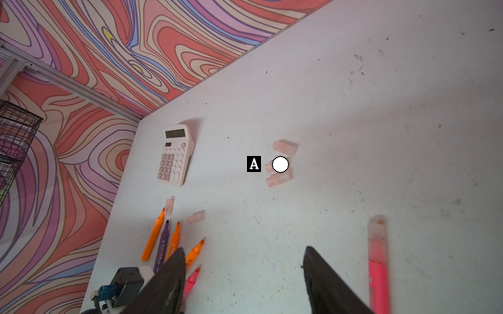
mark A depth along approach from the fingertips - 18.3 centimetres.
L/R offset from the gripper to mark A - 6.4 centimetres right.
